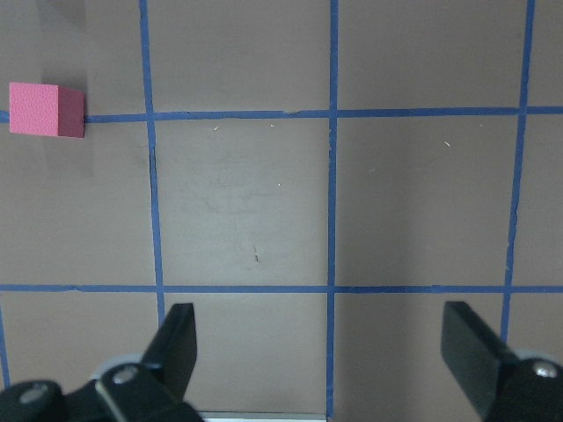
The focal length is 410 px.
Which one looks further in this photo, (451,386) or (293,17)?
(451,386)

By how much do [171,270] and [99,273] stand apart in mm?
103

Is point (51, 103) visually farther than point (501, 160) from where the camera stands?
No

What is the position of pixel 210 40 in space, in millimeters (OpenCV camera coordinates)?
(-99, -216, 523)

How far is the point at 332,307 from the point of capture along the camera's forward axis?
57.4 cm

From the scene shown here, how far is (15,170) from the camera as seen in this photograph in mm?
559

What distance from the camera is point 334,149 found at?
0.540m

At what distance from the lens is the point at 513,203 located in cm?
54.3

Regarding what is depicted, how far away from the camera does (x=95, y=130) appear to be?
547 mm

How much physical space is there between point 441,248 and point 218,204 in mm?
306

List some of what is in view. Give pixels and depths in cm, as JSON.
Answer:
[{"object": "pink block", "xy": [47, 109], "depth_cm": 48.6}]

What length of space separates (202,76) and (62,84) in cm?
18.6

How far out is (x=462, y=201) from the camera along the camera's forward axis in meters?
0.544

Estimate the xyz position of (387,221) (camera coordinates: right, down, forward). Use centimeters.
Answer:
(13.2, 1.6, 55.2)

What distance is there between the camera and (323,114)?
533 millimetres

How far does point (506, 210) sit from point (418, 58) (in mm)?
231

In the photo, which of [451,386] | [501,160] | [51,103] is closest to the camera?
[51,103]

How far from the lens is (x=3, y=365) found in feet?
1.990
